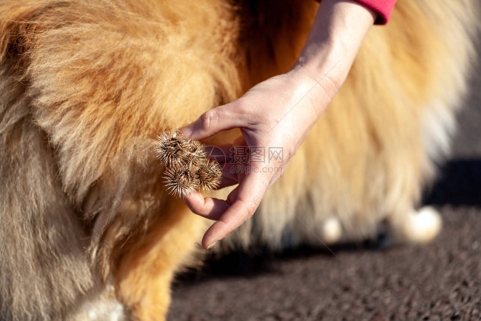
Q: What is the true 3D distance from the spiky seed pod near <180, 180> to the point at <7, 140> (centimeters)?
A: 19 cm
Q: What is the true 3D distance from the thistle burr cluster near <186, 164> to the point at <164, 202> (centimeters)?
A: 9 cm
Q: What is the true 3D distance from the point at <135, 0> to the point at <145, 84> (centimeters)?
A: 8 cm
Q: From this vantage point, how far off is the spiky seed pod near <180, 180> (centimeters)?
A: 55 cm
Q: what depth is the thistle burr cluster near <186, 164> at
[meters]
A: 0.55 m
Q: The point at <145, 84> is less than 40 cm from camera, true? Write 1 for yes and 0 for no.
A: 0
